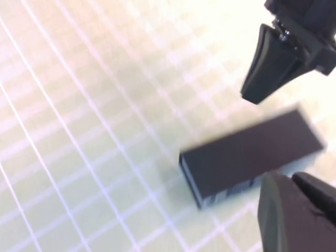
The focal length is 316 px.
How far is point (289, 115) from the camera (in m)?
0.390
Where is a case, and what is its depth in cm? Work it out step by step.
Location: (252, 154)
Edge pixels: (188, 181), (314, 131)
Size in the image = sqrt((314 - 188)^2 + (181 - 131)^2) = 136 px
Actual size: about 16.2 cm
Depth = focal length * actual size / size in the image = 316 * 16.2 / 136 = 37.6 cm
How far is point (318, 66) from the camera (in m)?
0.243
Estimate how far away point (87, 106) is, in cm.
45.0
